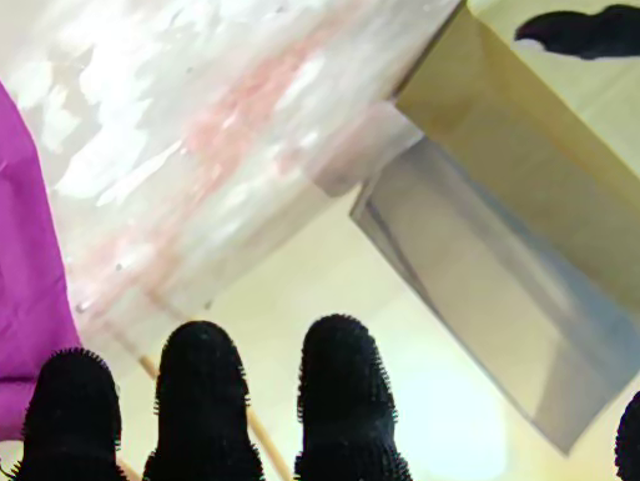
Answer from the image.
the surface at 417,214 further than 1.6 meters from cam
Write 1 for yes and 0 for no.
0
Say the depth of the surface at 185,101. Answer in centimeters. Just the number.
25.7
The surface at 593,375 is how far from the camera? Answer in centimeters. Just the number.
86.7
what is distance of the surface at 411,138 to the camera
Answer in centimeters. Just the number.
80.3
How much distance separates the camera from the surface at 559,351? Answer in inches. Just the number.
34.0
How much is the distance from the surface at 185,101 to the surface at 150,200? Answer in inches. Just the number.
2.7
